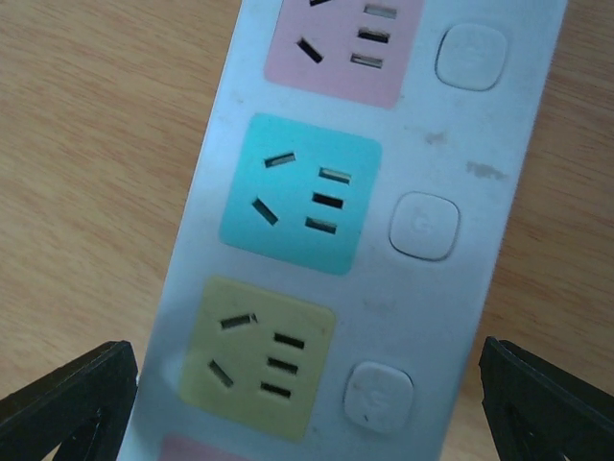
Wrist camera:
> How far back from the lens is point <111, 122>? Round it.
5 in
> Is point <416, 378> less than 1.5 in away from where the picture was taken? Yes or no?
no
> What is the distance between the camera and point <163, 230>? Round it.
5 in
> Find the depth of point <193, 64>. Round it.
5 in
